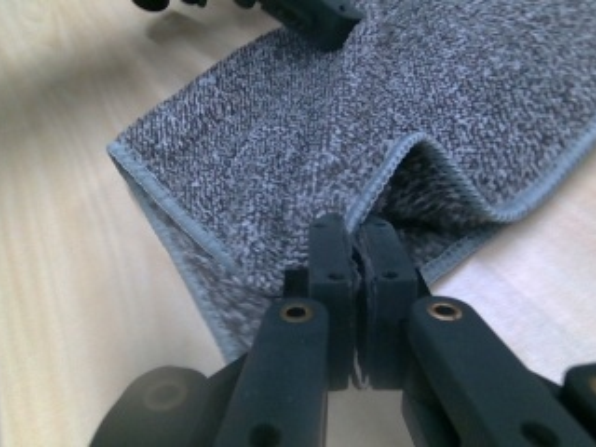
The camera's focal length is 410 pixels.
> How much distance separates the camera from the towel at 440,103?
~0.145 m.
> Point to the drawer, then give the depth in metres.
I can't tell, because I don't see any drawer.
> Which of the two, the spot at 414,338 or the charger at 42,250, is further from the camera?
No charger in view, so I can't say.
